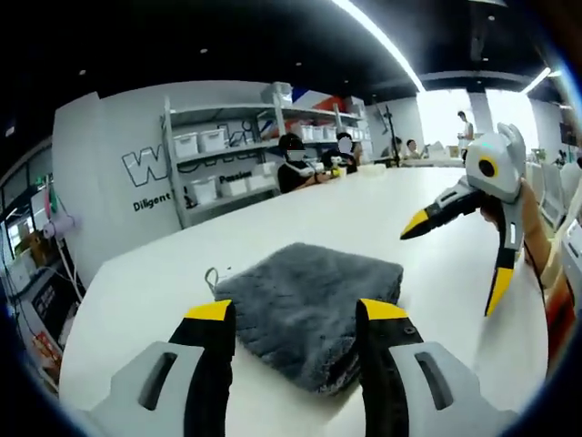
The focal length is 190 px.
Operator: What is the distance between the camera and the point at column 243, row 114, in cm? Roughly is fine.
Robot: 245 centimeters
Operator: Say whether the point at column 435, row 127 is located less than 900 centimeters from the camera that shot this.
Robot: Yes
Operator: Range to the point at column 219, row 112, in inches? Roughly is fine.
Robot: 81 inches
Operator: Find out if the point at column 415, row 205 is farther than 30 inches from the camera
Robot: No
